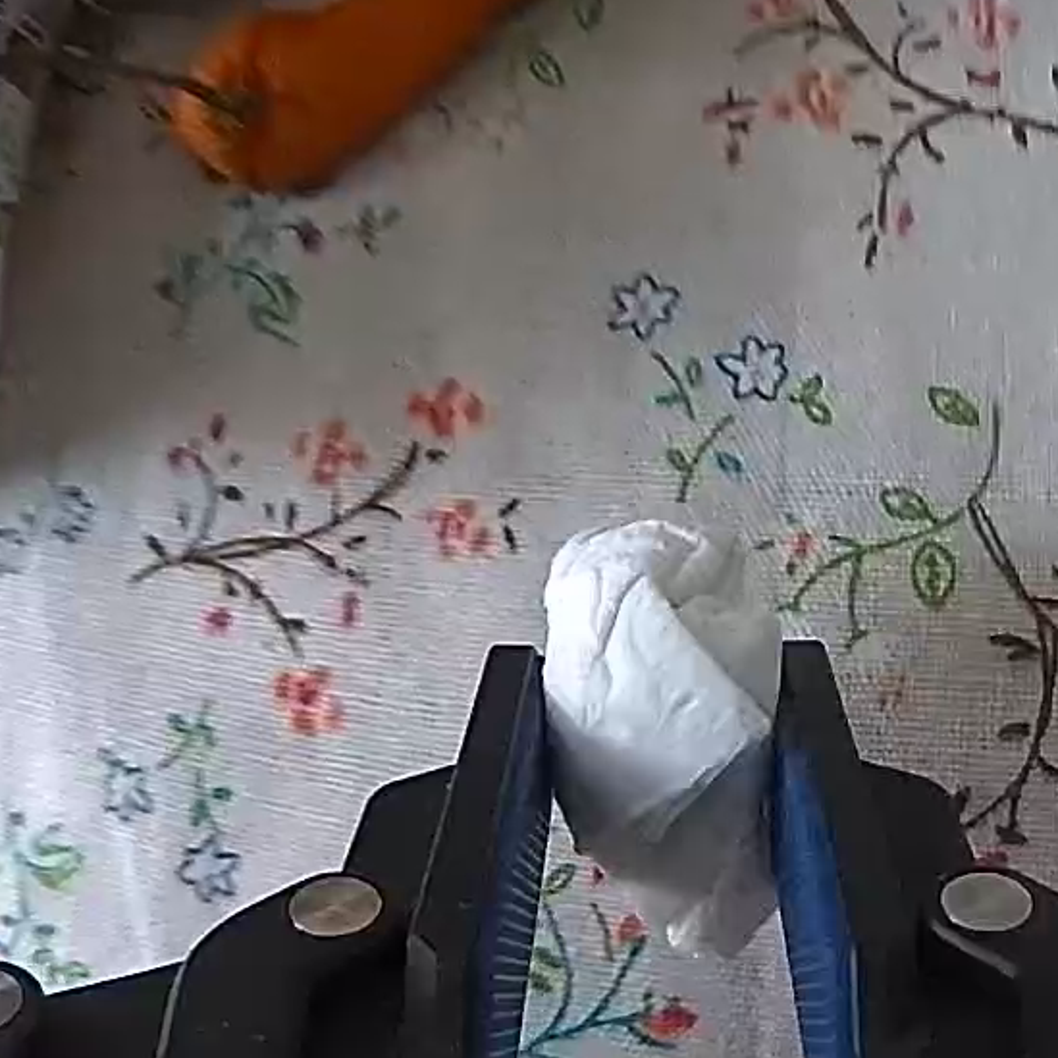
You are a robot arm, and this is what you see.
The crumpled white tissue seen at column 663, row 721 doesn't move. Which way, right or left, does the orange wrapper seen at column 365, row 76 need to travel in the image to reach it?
right
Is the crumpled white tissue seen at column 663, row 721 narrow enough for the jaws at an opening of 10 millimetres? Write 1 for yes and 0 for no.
0
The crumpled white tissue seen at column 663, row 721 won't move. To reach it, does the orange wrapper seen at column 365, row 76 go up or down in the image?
down
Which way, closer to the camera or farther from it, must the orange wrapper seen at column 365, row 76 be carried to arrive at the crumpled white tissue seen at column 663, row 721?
closer
